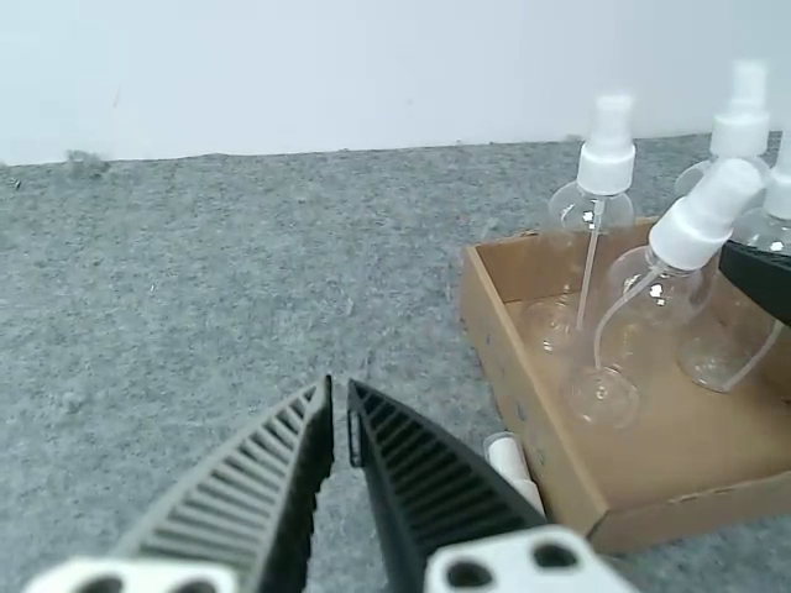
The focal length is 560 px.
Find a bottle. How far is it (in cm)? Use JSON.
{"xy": [651, 290], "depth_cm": 22.4}
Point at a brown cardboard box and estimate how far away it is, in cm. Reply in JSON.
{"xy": [701, 463], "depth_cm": 27.4}
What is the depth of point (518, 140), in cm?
49.8
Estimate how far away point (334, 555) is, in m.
0.243
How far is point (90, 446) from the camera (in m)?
0.280
